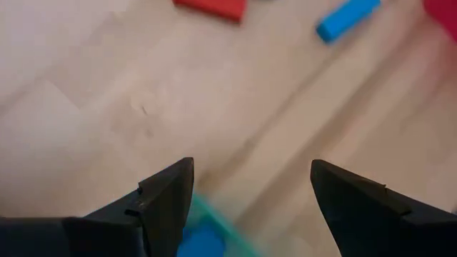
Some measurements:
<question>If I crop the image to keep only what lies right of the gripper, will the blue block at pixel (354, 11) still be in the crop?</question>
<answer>yes</answer>
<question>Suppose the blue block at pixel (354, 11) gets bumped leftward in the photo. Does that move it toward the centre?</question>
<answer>yes</answer>
